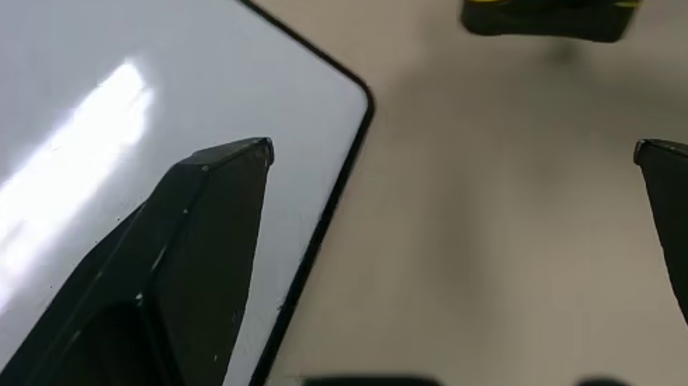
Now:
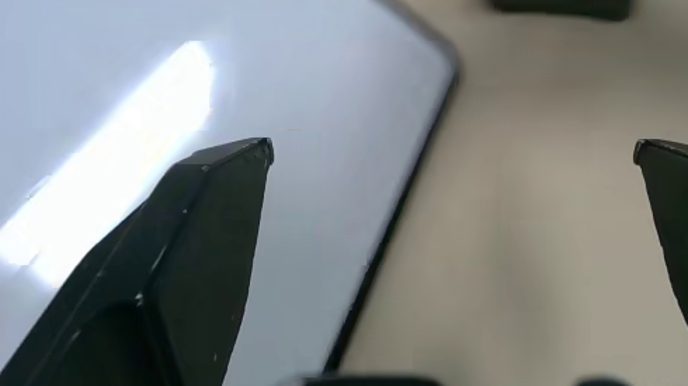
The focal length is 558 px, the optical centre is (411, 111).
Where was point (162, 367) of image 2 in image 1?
on the gripper
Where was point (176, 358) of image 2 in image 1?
on the gripper
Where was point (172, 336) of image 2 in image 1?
on the gripper
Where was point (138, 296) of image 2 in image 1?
on the gripper
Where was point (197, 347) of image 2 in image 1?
on the gripper
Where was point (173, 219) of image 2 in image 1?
on the gripper
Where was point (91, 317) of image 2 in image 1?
on the gripper
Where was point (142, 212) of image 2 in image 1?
on the gripper
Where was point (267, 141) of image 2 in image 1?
on the gripper
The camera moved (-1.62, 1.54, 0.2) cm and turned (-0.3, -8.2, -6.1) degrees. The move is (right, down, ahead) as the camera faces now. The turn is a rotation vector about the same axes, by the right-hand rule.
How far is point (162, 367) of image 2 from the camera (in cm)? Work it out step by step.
In image 1: it moves with the camera, so can't triangulate
Estimated depth ≈ 6.1 cm
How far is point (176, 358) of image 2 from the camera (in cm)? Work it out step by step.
In image 1: it moves with the camera, so can't triangulate
Estimated depth ≈ 6.2 cm
